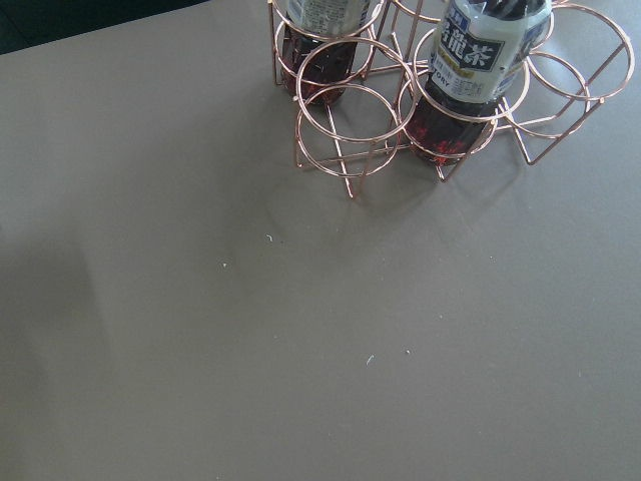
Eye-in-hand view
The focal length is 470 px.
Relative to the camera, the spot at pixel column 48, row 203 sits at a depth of 16.3 inches.
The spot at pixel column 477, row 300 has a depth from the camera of 16.3 inches.
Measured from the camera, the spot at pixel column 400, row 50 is 18.8 inches away.
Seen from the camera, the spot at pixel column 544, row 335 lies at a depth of 16.1 inches.
